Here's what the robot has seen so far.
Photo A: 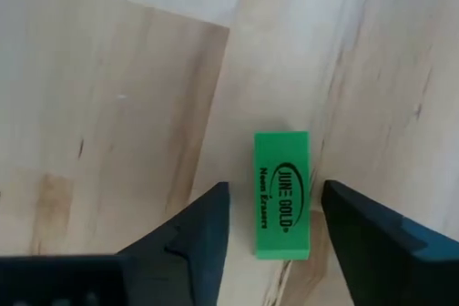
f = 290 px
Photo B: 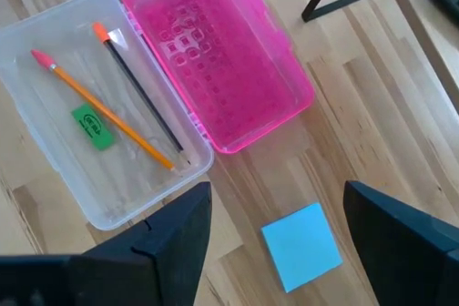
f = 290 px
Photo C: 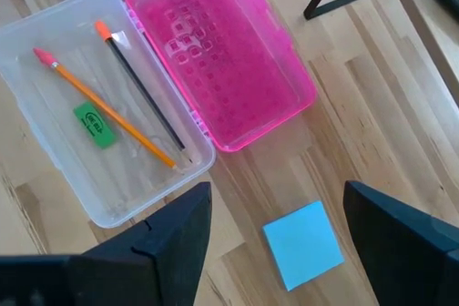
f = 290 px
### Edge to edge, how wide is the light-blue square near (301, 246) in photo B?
Around 7.8 centimeters.

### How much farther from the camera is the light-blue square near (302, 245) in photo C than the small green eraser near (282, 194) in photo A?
24.9 centimeters.

